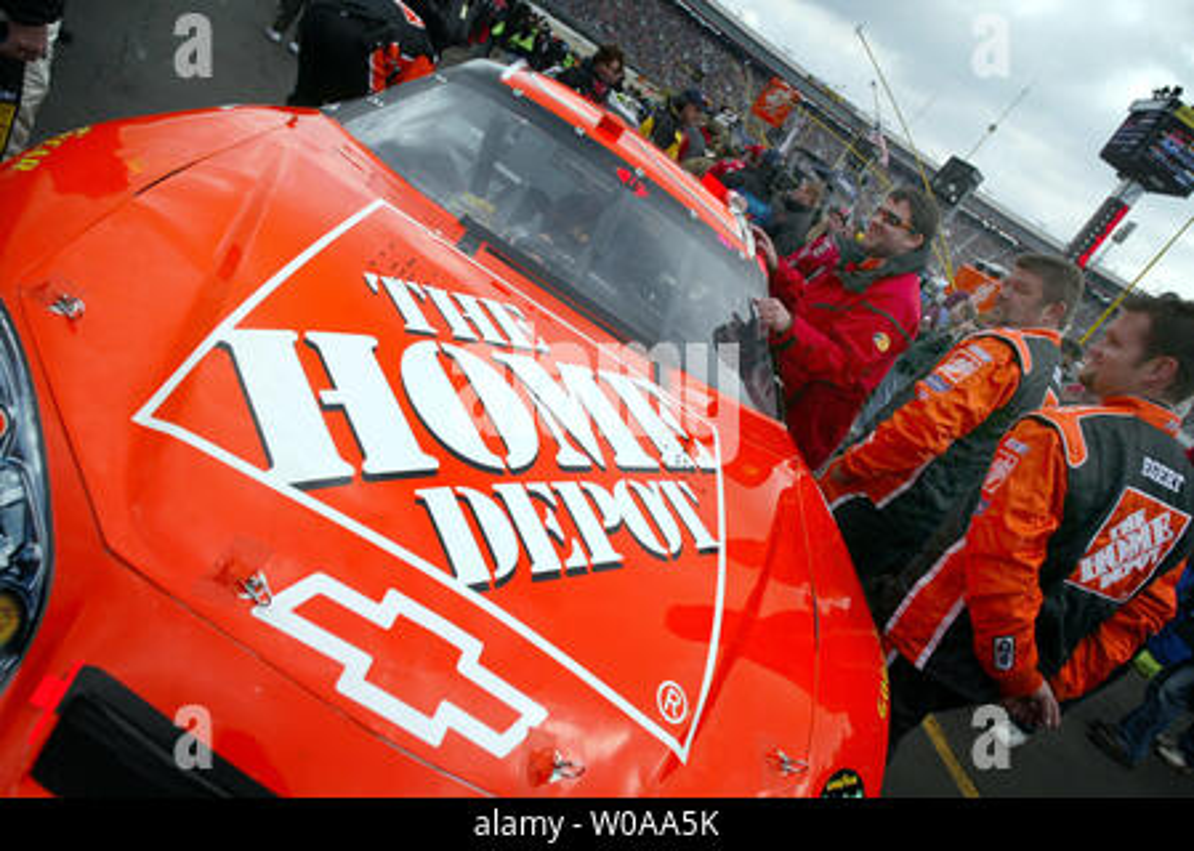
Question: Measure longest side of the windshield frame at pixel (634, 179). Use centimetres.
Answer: About 140.1 centimetres.

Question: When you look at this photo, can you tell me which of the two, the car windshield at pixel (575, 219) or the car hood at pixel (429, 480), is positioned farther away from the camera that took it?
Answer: The car windshield.

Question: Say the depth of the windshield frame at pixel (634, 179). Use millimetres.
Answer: About 2253 millimetres.

